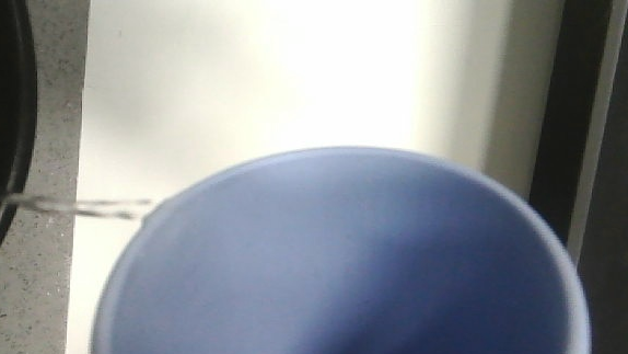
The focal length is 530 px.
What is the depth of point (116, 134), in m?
0.379
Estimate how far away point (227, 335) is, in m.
0.132
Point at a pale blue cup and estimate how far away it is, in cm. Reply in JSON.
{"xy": [341, 334], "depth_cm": 15.4}
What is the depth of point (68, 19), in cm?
35.9
